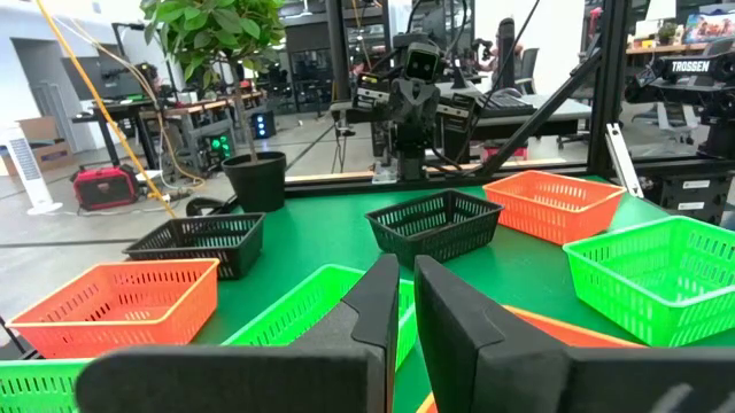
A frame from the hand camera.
Does the green basket at x=651, y=270 appear somewhere other than left of the photo's centre? Format: JSON
Answer: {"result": "yes"}
To centre the green basket at x=651, y=270, which direction would be counterproductive to pan, right or left? Format: JSON
Answer: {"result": "left"}
